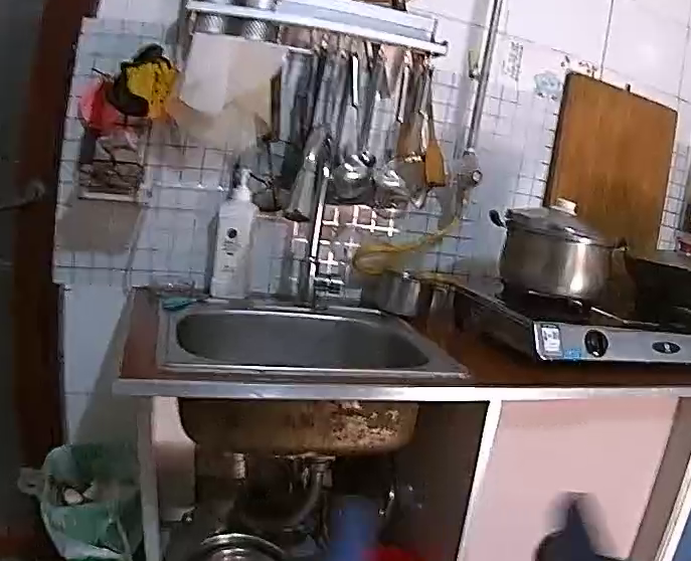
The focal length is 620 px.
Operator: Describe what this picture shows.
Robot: A small tiled kitchen with a metal sink set in a counter, utensils hanging above it, a gas stove to the right and a bag-lined bin on the floor to the left.
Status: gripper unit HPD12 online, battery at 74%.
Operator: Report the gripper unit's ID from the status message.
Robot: The gripper unit's ID is HPD12.
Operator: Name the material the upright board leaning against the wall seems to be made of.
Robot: Wood.
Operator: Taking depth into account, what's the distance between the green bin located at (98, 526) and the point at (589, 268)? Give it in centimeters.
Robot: 111.2 cm
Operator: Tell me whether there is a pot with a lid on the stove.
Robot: Yes, there is.
